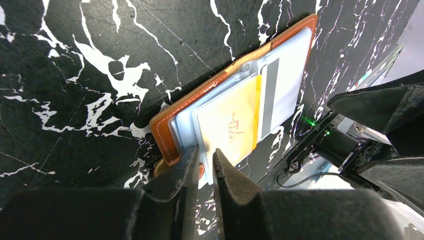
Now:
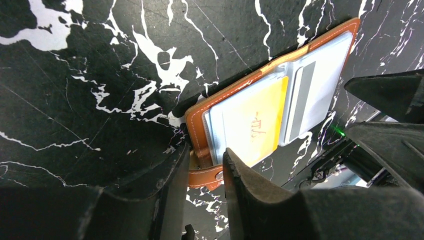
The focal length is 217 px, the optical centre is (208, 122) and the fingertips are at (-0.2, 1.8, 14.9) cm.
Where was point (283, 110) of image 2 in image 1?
[258, 108]
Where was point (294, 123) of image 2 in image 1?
[264, 120]
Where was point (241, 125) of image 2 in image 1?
[217, 127]
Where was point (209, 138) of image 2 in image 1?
[178, 145]
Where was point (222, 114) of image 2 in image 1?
[191, 119]
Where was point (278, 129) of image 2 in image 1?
[256, 127]
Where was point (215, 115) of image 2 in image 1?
[182, 121]
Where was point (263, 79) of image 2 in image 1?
[228, 79]
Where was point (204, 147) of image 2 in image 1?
[174, 155]
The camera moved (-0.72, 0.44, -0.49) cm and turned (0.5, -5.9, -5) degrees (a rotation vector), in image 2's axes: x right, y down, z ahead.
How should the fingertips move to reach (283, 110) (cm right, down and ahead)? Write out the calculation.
In image 1: (258, 108)
Lens distortion: small
Corrected for the turn = (258, 108) rotated by (-0.5, 5.9, 5) degrees = (283, 115)
Parallax in y = 115 − 110 = 5 px, too small to triangulate
Estimated depth ≈ 17.3 cm
Right of the camera = (x − centre x) × depth ÷ focal length = (283 − 208) × 17.3 ÷ 217 = 6.0 cm
Down from the camera = (y − centre y) × depth ÷ focal length = (110 − 122) × 17.3 ÷ 217 = -1.0 cm
Offset = (right, down, depth) − fingertips = (6.0, -1.0, 17.3) − (-0.2, 1.8, 14.9) = (6.2, -2.8, 2.4) cm
Between the fingers? no
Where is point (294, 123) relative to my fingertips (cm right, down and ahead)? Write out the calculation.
In image 1: (264, 120)
Lens distortion: small
Corrected for the turn = (264, 120) rotated by (-0.5, 5.9, 5) degrees = (288, 128)
Parallax in x = 288 − 294 = -6 px, too small to triangulate
Estimated depth ≈ 19.3 cm
Right of the camera = (x − centre x) × depth ÷ focal length = (294 − 208) × 19.3 ÷ 217 = 7.6 cm
Down from the camera = (y − centre y) × depth ÷ focal length = (123 − 122) × 19.3 ÷ 217 = 0.1 cm
Offset = (right, down, depth) − fingertips = (7.6, 0.1, 19.3) − (-0.2, 1.8, 14.9) = (7.8, -1.7, 4.4) cm
Between the fingers? no
